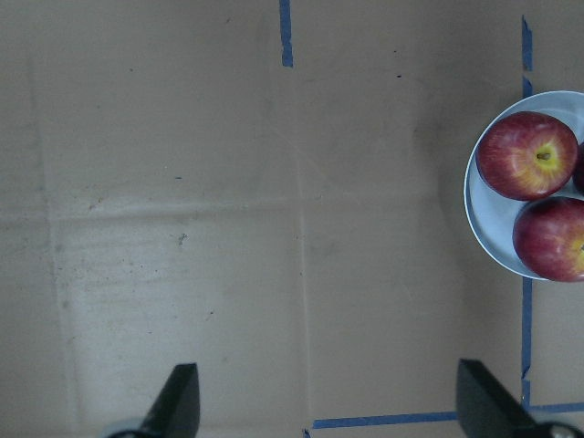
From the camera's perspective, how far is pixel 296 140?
41.8 cm

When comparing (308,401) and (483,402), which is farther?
(308,401)

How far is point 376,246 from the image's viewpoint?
432 millimetres

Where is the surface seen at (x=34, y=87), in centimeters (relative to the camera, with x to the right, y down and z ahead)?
(-25.0, -12.9, 40.8)

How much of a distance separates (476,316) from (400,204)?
5.65 inches

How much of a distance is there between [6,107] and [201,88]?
7.47 inches

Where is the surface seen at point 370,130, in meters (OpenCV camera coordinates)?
(0.076, -0.089, 0.418)

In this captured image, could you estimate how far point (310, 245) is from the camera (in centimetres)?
43.0

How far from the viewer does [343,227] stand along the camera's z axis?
42.9cm

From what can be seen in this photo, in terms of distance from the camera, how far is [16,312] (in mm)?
431

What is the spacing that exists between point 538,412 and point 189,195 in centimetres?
43.7

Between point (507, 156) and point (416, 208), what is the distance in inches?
3.92

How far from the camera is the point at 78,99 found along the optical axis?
1.345 ft

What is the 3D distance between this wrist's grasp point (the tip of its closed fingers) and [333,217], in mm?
275

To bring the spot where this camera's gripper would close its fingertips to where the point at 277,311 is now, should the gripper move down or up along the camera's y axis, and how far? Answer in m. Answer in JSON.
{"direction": "down", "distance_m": 0.036}

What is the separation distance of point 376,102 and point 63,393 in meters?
0.438

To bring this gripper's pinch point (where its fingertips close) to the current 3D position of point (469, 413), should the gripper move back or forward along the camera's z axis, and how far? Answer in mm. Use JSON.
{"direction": "back", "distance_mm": 26}

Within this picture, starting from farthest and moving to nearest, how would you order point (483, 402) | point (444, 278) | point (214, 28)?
point (444, 278), point (214, 28), point (483, 402)

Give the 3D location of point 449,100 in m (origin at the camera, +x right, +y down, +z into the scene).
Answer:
(0.154, -0.118, 0.416)

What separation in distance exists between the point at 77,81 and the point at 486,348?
1.621 feet

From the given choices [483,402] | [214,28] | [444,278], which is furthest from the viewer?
[444,278]

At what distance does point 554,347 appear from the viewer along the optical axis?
1.465ft

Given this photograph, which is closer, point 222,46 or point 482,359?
point 222,46

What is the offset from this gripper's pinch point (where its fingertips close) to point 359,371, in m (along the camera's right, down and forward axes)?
(0.057, 0.102, 0.286)

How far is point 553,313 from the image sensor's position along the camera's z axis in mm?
442

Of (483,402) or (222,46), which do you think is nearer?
(483,402)

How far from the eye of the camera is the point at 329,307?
0.438 m
